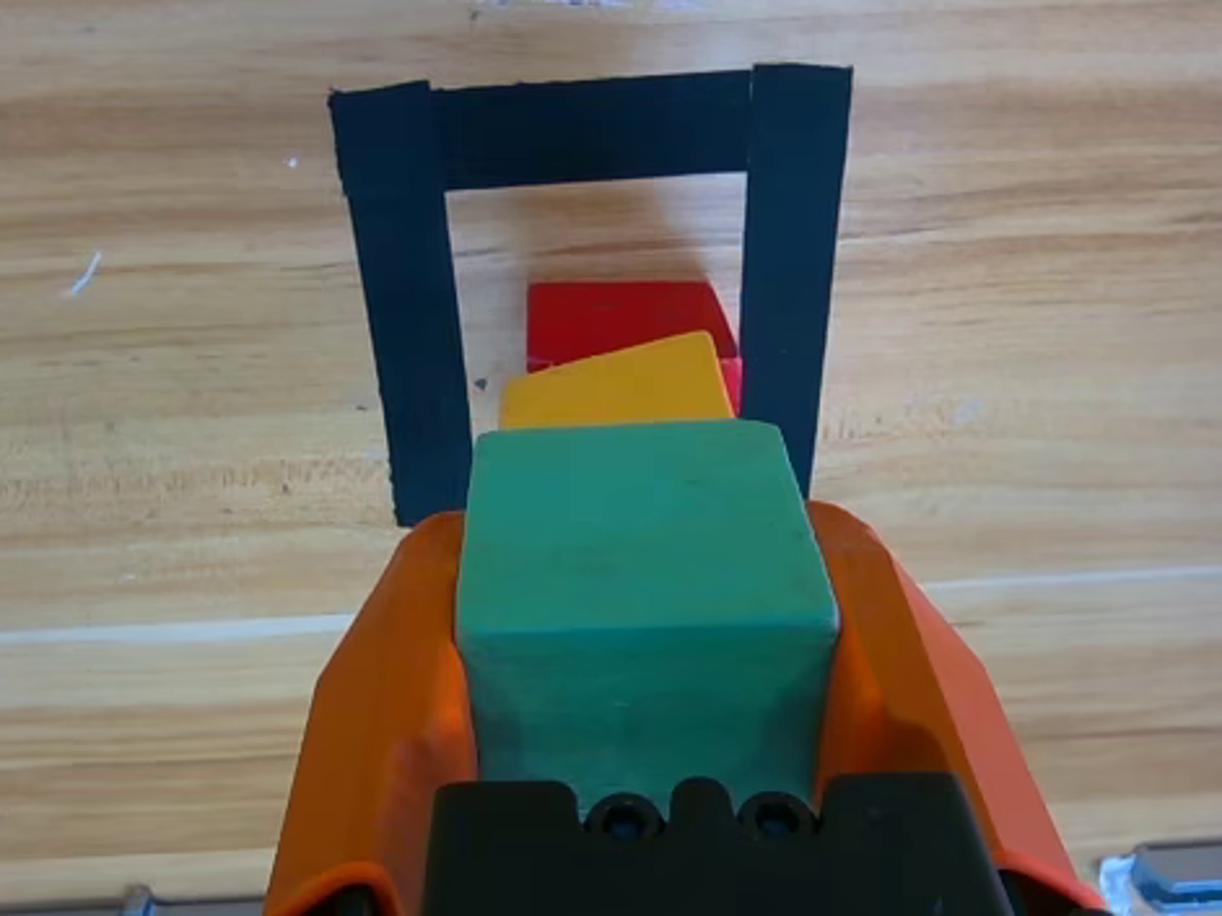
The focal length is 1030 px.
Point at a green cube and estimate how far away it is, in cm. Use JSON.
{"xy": [642, 598], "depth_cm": 11.0}
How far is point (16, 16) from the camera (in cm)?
18.9
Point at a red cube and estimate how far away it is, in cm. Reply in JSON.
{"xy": [623, 323], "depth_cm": 20.7}
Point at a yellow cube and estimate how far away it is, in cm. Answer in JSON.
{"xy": [623, 390], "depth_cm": 17.2}
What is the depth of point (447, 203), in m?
0.211
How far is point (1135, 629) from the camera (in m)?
0.279
